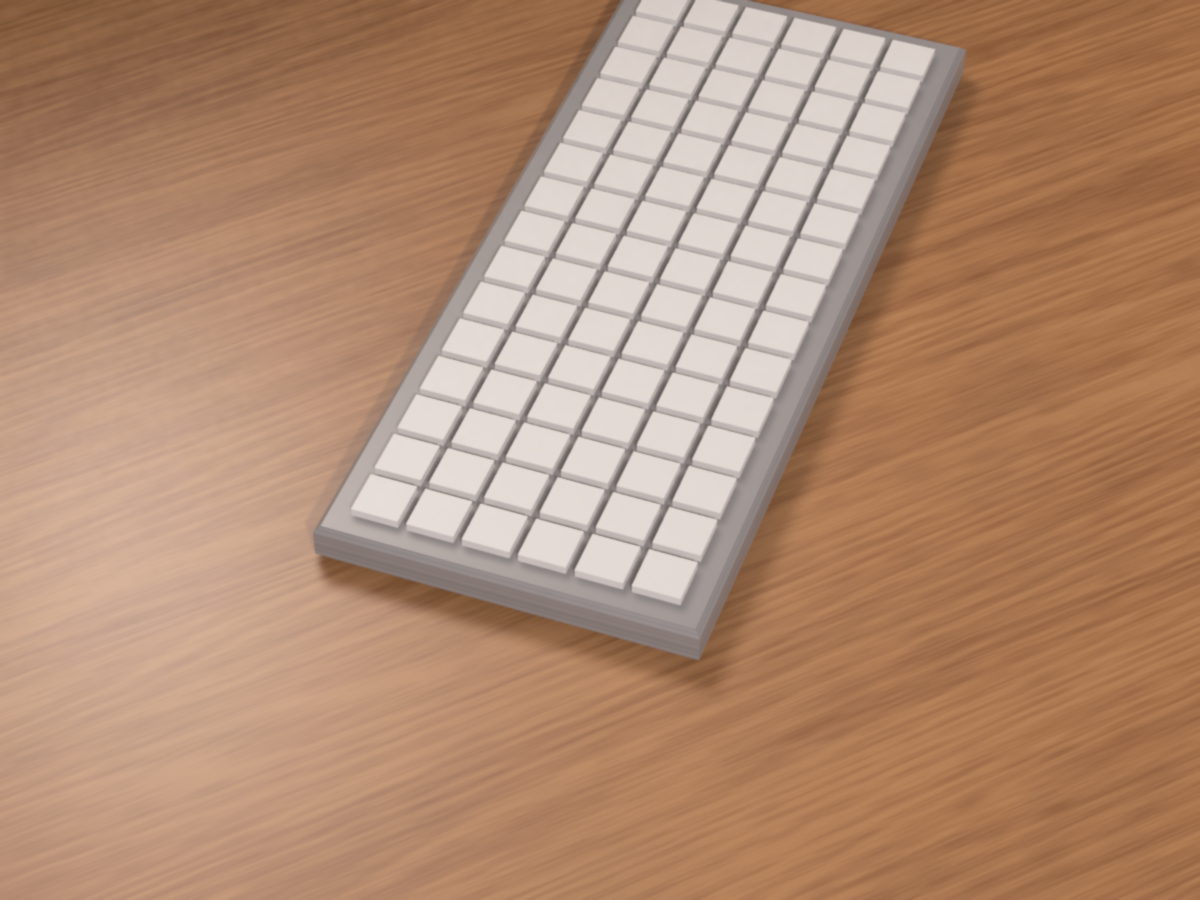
Q: Where along the depth axis is pixel (685, 126), counting from the camera?
A. 111.6 centimetres
B. 195.3 centimetres
A: A
Q: Which of pixel (819, 187) or pixel (722, 731) is the shorter distance from the camera?
A. pixel (722, 731)
B. pixel (819, 187)
A: A
Q: Find the real distance, not the image one, between pixel (572, 354) and the keyboard located at (648, 320).
A. 1.6 centimetres
B. 3.1 centimetres
C. 0.8 centimetres
A: B
Q: I want to know how far the keyboard located at (648, 320) is from the camera.
A. 105.1 centimetres
B. 52.5 centimetres
A: A
Q: What's the camera's distance to pixel (579, 24)?
A. 118.3 centimetres
B. 206.4 centimetres
C. 67.8 centimetres
A: A
Q: Tell me the distance between the camera and pixel (721, 47).
A. 115.1 centimetres
B. 53.6 centimetres
A: A
Q: Tell me how far into the scene pixel (123, 124) sits, measured from the camera.
A. 114.6 centimetres
B. 197.1 centimetres
A: A
Q: Depth to pixel (572, 354), please.
A. 103.8 centimetres
B. 185.3 centimetres
C. 32.5 centimetres
D. 58.1 centimetres
A: A
